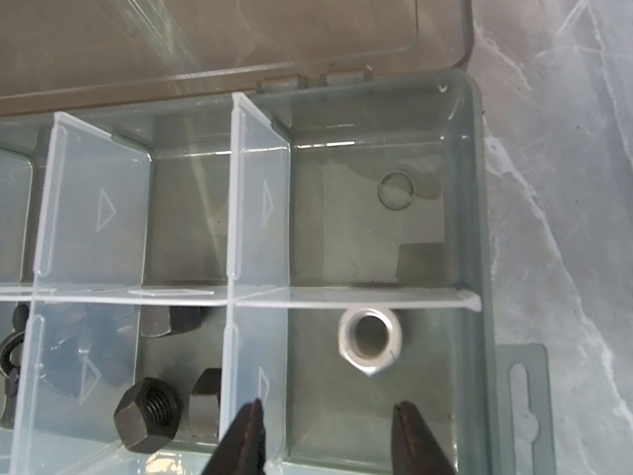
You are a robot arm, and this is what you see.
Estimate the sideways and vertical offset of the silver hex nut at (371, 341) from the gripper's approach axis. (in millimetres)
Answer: Right 19 millimetres / down 34 millimetres
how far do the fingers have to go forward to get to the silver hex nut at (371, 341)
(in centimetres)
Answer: 5.8 centimetres
